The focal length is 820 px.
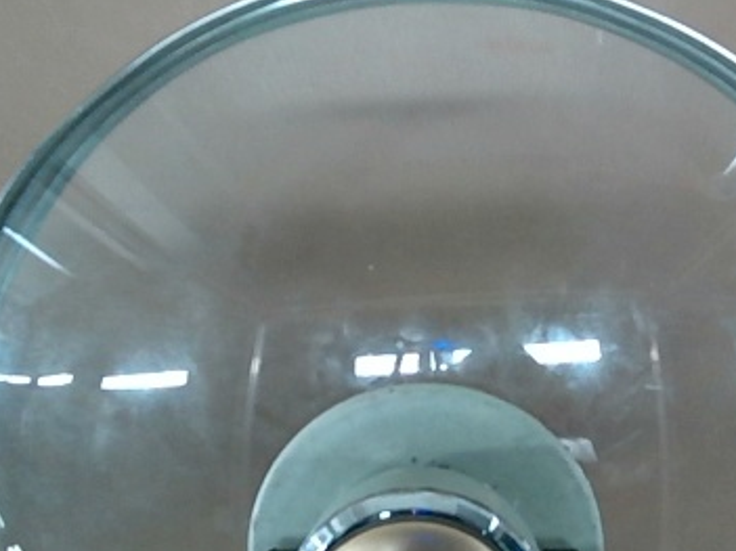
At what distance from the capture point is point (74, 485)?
21.9 centimetres

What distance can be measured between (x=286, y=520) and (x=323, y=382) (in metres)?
0.077

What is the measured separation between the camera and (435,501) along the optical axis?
0.137 m

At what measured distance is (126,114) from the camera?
0.648 feet

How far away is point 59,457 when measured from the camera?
21.8cm

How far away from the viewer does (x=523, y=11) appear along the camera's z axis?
0.182m

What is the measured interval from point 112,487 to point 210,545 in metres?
0.031

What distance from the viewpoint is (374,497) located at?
139 mm

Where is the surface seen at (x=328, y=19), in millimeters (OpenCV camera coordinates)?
(-9, -60, 195)

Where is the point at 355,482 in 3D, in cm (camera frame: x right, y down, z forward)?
(-0.2, 4.1, 16.1)

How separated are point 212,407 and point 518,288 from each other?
148 millimetres

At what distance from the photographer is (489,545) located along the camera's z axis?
0.436 feet

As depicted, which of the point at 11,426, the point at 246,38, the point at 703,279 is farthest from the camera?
the point at 703,279

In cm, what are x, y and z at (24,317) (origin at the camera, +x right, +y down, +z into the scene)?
(-8.3, 1.0, 20.9)

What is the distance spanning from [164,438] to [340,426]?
81 millimetres

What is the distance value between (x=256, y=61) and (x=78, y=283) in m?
0.138

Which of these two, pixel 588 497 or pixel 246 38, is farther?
pixel 246 38

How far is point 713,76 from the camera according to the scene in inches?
6.96

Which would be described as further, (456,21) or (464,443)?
(456,21)

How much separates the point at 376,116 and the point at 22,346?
17.5 cm

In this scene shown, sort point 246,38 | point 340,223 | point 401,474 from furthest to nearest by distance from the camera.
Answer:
point 340,223 > point 246,38 > point 401,474

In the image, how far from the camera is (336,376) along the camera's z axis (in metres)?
0.237

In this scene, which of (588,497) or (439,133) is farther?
(439,133)
